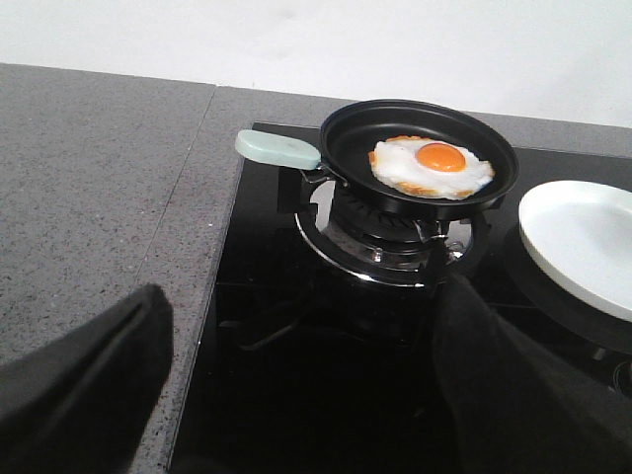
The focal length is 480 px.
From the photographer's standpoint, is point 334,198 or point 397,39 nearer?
point 334,198

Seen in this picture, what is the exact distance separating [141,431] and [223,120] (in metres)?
0.53

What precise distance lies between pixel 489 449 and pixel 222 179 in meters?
0.43

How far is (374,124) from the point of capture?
460 millimetres

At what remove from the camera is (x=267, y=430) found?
0.959ft

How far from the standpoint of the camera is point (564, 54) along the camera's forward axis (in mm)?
642

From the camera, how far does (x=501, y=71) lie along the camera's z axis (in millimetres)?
656

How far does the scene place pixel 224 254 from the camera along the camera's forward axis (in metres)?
0.41

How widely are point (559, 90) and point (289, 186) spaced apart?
466mm

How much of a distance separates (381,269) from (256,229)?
119mm

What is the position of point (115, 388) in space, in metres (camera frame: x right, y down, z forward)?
(-0.034, 0.029, 0.083)

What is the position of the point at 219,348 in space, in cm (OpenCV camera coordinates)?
(-6.7, 9.1, 33.4)

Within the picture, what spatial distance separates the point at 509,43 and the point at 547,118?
0.14 meters

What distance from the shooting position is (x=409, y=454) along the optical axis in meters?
0.29

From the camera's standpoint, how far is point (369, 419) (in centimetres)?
30.4

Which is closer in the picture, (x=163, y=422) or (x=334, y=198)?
(x=163, y=422)

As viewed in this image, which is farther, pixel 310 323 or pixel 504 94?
pixel 504 94

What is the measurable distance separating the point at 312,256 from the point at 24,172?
293 mm

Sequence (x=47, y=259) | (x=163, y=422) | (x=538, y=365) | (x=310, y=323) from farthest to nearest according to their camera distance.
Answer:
(x=47, y=259) → (x=310, y=323) → (x=163, y=422) → (x=538, y=365)

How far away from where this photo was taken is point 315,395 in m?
0.31

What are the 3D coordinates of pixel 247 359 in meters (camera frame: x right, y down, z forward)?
(-0.047, 0.098, 0.329)

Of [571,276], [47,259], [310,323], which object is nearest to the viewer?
[310,323]

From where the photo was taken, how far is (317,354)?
33.8 cm
